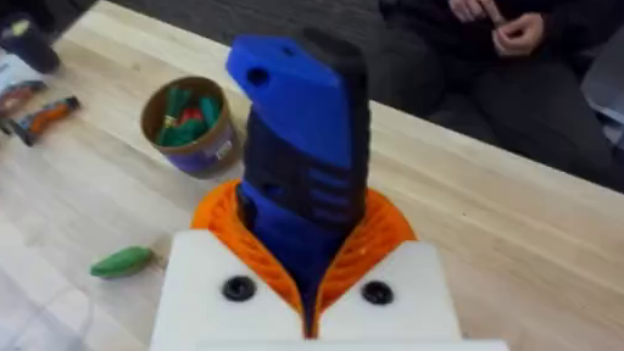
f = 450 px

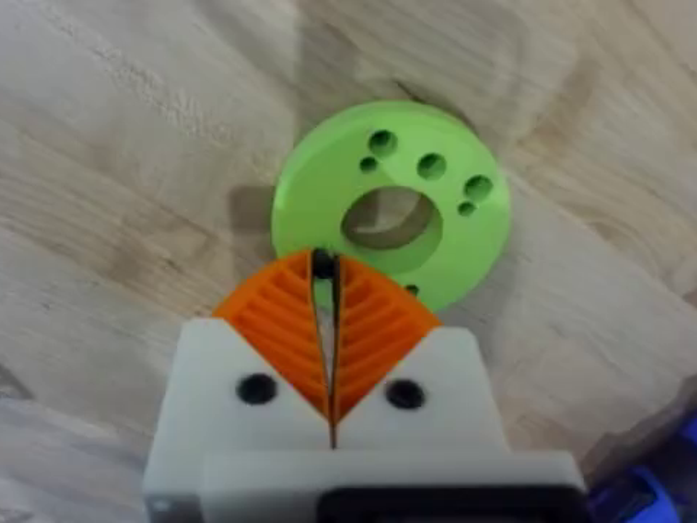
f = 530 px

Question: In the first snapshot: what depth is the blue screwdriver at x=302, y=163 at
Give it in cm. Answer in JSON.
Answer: {"result_cm": 16.7}

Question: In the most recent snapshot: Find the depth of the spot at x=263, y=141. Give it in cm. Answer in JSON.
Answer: {"result_cm": 19.5}

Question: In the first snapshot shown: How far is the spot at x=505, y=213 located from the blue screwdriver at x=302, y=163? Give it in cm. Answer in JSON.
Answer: {"result_cm": 52.3}

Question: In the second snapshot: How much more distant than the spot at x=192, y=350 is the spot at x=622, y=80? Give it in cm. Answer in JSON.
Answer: {"result_cm": 4.3}

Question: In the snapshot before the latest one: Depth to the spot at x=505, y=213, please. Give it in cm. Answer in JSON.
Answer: {"result_cm": 61.3}

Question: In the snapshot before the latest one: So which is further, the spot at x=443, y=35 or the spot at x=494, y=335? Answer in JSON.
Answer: {"result": "spot at x=443, y=35"}

